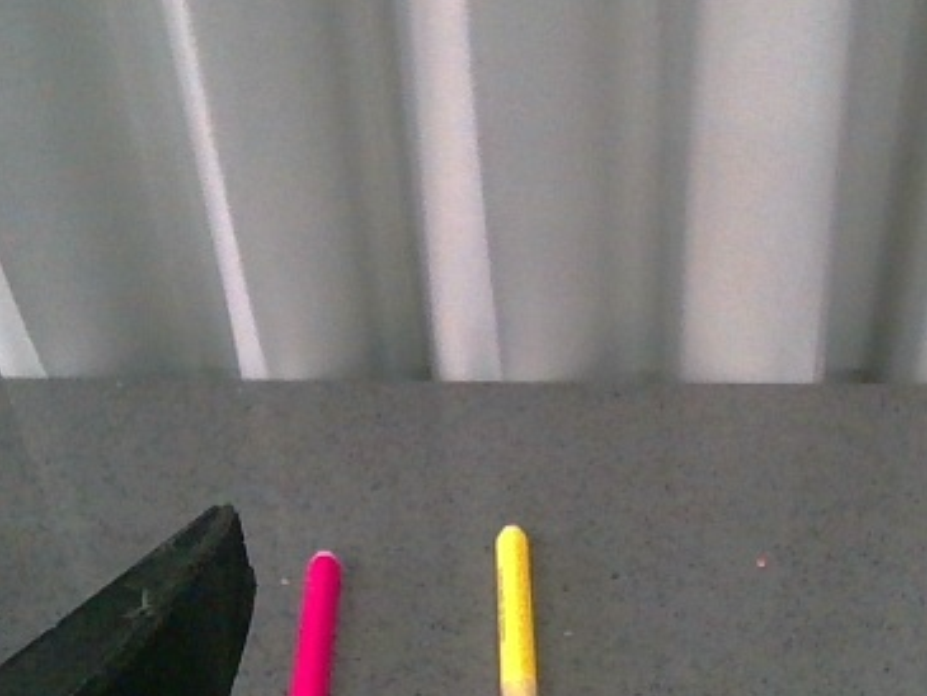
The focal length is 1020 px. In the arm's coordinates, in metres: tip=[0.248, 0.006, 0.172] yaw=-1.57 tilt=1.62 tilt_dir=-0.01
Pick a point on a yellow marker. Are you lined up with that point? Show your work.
Yellow marker: at (516, 674)
Going straight down, the gripper lands: below the picture
Error right in the picture ≈ -0.035 m
Error up in the picture ≈ 0.238 m
Picture right, in the arm's axes = (cos(yaw), sin(yaw)) = (cos(-1.57), sin(-1.57)) = (0.001, -1.000)
Picture up, in the arm's axes = (-sin(yaw), cos(yaw)) = (1.000, 0.001)
Move = error right × picture right + error up × picture up = -0.035 × (0.001, -1.000) + 0.238 × (1.000, 0.001) = (0.238, 0.035) m
New position = tip + move = (0.248, 0.006) + (0.238, 0.035) = (0.486, 0.041) m
Length of the move = √(0.238² + 0.035²) = 0.241 m
Lined up (within 0.02 m)? 0.241 ≥ 0.02, so no
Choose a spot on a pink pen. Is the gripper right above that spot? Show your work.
Pink pen: at (306, 669)
Going straight down, the gripper lands: below the picture
Error right in the picture ≈ -0.126 m
Error up in the picture ≈ 0.239 m
Picture right, in the arm's axes = (cos(yaw), sin(yaw)) = (cos(-1.57), sin(-1.57)) = (0.001, -1.000)
Picture up, in the arm's axes = (-sin(yaw), cos(yaw)) = (1.000, 0.001)
Move = error right × picture right + error up × picture up = -0.126 × (0.001, -1.000) + 0.239 × (1.000, 0.001) = (0.239, 0.126) m
New position = tip + move = (0.248, 0.006) + (0.239, 0.126) = (0.487, 0.132) m
Length of the move = √(0.239² + 0.126²) = 0.270 m
Lined up (within 0.02 m)? 0.270 ≥ 0.02, so no
